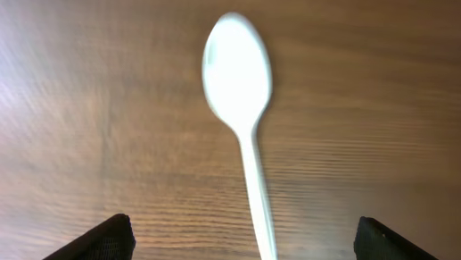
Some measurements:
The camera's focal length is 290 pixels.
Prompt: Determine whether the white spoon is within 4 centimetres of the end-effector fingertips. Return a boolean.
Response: False

